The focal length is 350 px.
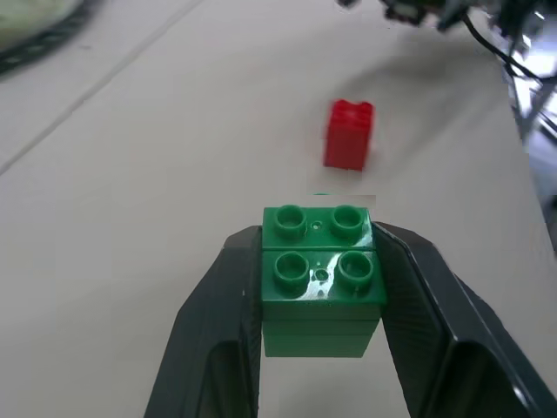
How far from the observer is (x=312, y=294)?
3.23 inches

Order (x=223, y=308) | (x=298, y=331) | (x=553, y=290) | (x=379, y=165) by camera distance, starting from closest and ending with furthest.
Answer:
1. (x=223, y=308)
2. (x=298, y=331)
3. (x=553, y=290)
4. (x=379, y=165)

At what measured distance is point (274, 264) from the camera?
8.3 centimetres

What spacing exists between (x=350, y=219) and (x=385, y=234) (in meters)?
0.013

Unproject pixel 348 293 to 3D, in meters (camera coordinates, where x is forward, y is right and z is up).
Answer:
(0.082, 0.017, -0.020)

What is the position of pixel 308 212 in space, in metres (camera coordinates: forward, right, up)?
(0.099, 0.009, 0.000)

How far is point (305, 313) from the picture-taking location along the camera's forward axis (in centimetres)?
8.5

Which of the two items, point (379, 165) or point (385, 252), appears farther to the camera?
point (379, 165)

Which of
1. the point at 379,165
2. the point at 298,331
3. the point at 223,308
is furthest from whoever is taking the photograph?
the point at 379,165

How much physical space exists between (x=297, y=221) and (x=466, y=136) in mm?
250

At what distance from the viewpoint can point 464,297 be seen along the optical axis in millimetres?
64

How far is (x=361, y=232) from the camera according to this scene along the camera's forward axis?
0.094 metres

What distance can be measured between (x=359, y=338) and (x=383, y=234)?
0.098 feet

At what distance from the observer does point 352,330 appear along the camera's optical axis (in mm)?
91

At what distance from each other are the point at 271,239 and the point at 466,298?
4.8 centimetres

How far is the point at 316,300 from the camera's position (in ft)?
0.267

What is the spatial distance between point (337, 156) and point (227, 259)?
197 mm

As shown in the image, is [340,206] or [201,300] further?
[340,206]

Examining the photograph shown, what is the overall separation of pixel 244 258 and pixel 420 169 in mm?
220

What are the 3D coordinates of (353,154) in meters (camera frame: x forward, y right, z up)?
(0.254, 0.056, 0.041)

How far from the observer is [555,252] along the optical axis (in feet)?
0.693

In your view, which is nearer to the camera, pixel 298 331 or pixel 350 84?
pixel 298 331

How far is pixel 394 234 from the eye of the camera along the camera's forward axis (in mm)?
84
